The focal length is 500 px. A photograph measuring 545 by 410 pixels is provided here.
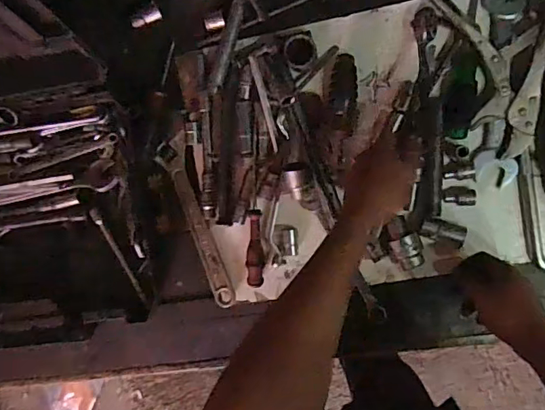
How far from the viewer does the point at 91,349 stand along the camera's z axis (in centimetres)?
73.6

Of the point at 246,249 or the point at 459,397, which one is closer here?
the point at 246,249

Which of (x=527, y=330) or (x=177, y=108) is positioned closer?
(x=527, y=330)

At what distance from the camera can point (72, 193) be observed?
69.5cm

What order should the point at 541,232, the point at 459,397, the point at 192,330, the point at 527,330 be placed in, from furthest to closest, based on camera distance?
1. the point at 459,397
2. the point at 192,330
3. the point at 541,232
4. the point at 527,330

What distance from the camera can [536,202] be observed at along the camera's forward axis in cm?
62.9

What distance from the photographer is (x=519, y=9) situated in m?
0.61

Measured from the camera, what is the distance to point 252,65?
63.7 centimetres

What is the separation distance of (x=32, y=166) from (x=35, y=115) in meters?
0.07

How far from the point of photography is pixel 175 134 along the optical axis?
0.69 m

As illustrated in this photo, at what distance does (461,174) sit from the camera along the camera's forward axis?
0.63 meters

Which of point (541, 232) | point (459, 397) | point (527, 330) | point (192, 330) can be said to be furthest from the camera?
point (459, 397)

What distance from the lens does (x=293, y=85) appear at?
0.65 meters

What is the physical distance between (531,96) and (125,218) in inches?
21.63

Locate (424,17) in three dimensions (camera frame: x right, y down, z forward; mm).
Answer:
(190, -235, 625)

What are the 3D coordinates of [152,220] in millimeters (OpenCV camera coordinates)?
(-168, 22, 695)

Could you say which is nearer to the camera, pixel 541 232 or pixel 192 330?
pixel 541 232

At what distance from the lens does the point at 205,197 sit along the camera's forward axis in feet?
2.24

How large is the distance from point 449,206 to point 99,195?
1.556ft

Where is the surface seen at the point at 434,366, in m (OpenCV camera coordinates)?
(0.436, 0.436, 1.343)

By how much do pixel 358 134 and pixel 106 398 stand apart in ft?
4.24

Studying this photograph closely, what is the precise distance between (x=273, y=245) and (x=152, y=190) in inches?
7.28

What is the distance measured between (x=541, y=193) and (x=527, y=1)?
0.774 feet
